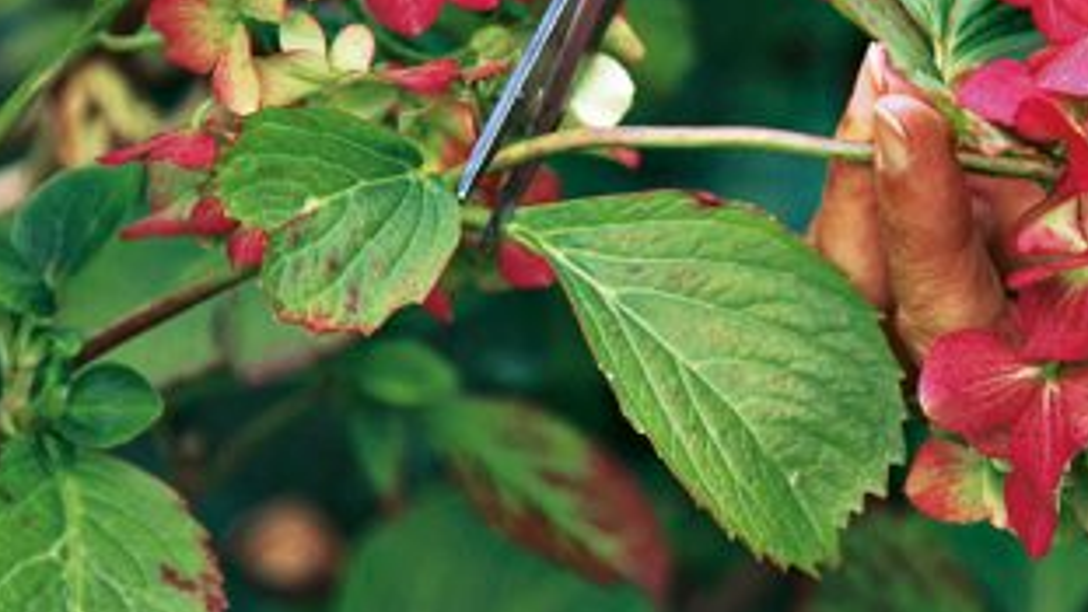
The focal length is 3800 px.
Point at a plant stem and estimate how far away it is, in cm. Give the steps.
Location: (725, 145)
Edge pixels: (509, 145), (1040, 166)
Size in pixels = sqrt((1040 - 509)^2 + (166 - 145)^2) = 531 px
True size ≈ 8.6 cm
Depth = focal length * true size / size in pixels = 3800 * 8.6 / 531 = 61.5 cm
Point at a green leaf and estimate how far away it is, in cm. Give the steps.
Location: (732, 361)
Edge pixels: (589, 201), (858, 505)
Size in pixels = sqrt((858 - 589)^2 + (505 - 201)^2) = 406 px
True size ≈ 6.6 cm
Depth = focal length * true size / size in pixels = 3800 * 6.6 / 406 = 61.8 cm
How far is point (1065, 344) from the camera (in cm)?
59.2
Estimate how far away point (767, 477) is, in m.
0.61
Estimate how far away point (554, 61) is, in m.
0.63
